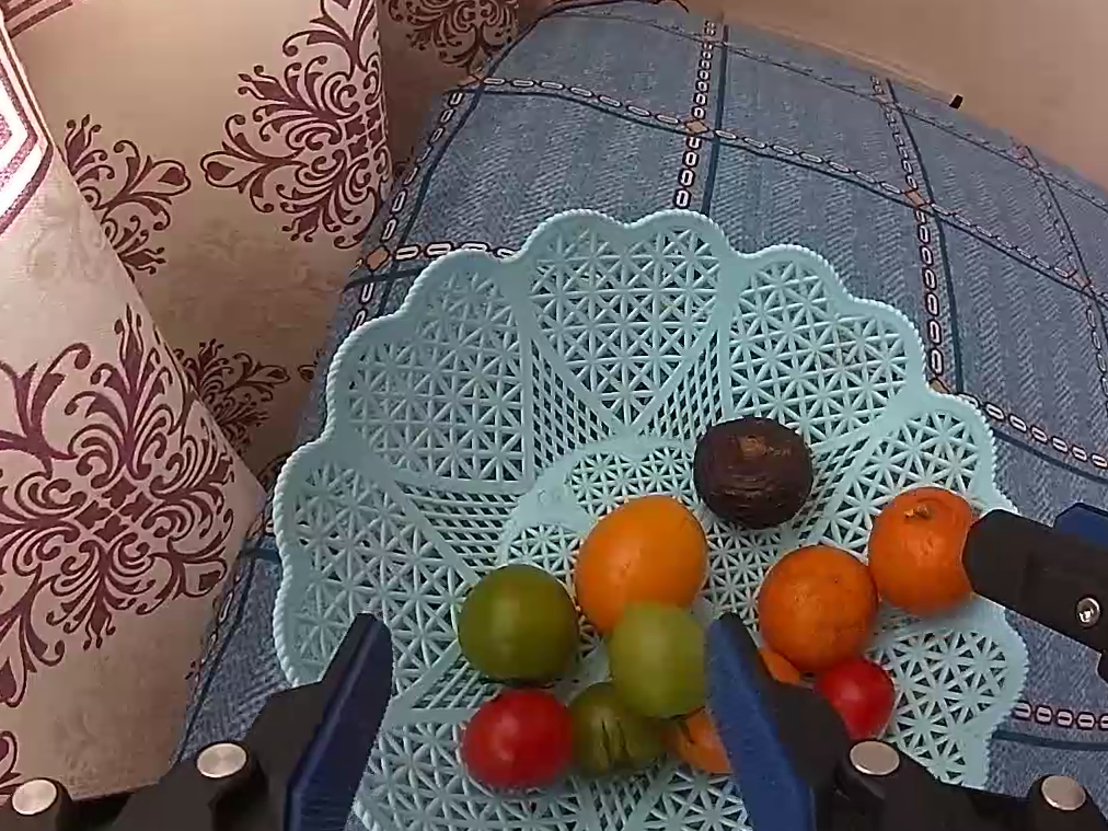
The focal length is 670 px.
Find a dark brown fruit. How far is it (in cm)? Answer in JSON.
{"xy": [753, 472], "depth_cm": 20.6}
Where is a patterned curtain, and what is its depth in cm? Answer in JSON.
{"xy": [91, 488], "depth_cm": 16.1}
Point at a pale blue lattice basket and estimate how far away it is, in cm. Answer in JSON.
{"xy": [441, 357], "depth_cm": 20.7}
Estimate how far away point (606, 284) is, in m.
0.223
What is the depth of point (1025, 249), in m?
0.312
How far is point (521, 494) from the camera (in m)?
0.224
